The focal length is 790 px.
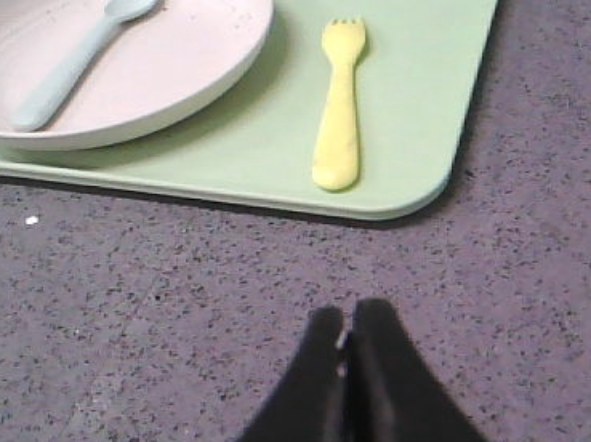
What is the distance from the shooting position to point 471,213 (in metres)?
0.350

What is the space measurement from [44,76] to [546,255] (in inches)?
12.11

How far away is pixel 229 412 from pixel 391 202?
0.110 m

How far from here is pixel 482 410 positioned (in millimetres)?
283

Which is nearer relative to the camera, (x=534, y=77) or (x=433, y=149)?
(x=433, y=149)

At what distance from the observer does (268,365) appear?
1.024 feet

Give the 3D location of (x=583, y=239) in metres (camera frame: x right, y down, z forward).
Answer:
(0.122, 0.008, 0.330)

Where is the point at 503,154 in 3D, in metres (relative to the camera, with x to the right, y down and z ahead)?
(0.101, -0.032, 0.375)

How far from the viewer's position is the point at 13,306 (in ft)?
1.163

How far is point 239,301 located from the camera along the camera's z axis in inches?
13.23

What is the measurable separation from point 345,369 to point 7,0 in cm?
47.9

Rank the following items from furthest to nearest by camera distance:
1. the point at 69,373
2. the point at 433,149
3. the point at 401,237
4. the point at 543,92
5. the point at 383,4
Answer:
the point at 383,4
the point at 543,92
the point at 433,149
the point at 401,237
the point at 69,373

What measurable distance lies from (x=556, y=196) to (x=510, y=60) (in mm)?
111

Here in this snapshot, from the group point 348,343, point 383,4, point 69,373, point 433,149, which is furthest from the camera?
point 383,4

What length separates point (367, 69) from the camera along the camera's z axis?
0.438m

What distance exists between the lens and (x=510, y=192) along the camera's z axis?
356mm

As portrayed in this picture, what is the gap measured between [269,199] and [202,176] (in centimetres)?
5.1

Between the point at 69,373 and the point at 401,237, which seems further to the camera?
the point at 401,237

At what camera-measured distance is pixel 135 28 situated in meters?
0.495

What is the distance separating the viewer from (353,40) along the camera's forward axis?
0.448m

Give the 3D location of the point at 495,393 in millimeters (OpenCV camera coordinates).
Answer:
(72, 62, 287)

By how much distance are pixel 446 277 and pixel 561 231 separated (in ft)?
0.183

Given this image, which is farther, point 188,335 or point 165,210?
point 165,210
